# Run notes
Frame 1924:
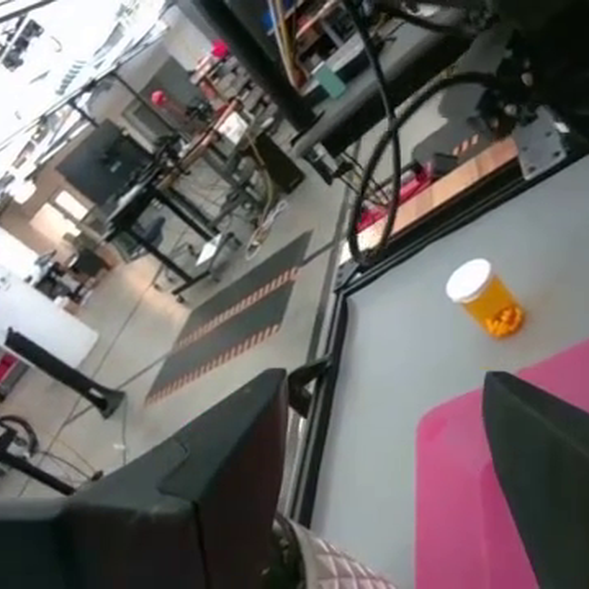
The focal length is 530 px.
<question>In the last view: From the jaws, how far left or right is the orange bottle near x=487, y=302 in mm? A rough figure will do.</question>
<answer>117 mm right to line up with the orange bottle near x=487, y=302.</answer>
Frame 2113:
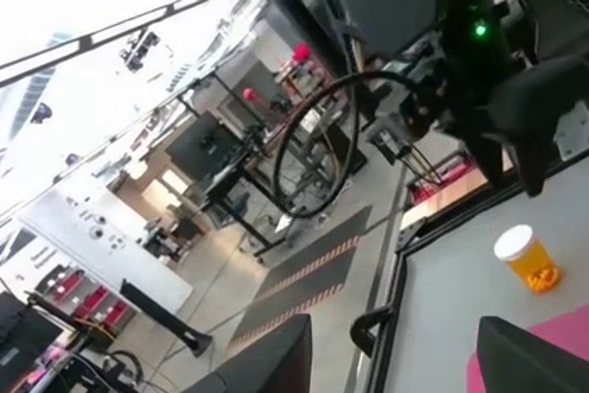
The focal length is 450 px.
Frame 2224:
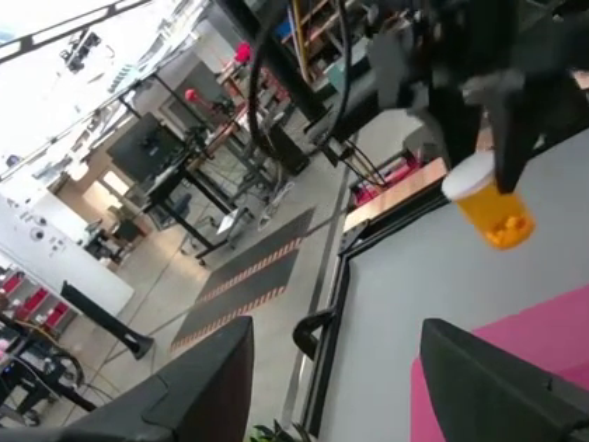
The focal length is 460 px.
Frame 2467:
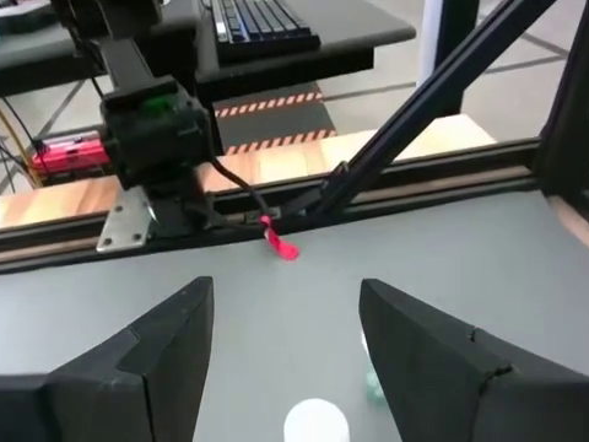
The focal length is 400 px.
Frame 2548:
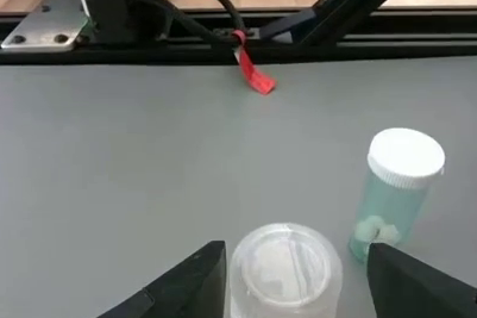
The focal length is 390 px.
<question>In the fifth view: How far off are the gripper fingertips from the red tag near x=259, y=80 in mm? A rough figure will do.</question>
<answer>179 mm from the fingertips.</answer>
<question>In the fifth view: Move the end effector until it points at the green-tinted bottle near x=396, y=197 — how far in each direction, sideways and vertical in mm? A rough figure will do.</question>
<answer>38 mm right and 6 mm up in the tool frame.</answer>
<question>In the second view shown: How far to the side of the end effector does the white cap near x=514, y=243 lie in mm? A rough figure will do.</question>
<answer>Probably 154 mm right.</answer>
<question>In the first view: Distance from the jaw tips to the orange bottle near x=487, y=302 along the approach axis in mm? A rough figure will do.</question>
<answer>The orange bottle near x=487, y=302 is 339 mm ahead.</answer>
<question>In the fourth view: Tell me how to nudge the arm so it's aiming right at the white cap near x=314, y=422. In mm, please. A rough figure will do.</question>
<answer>Adjust 20 mm right and 99 mm down.</answer>
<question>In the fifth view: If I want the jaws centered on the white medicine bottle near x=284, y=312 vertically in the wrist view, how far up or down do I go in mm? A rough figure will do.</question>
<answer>Target offset 10 mm down.</answer>
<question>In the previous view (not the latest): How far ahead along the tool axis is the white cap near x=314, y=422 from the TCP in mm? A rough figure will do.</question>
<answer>About 50 mm.</answer>
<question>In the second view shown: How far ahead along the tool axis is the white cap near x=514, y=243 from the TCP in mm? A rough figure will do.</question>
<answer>Something like 351 mm.</answer>
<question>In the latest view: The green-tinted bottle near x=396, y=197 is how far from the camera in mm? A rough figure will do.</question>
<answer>Roughly 139 mm from the viewpoint.</answer>
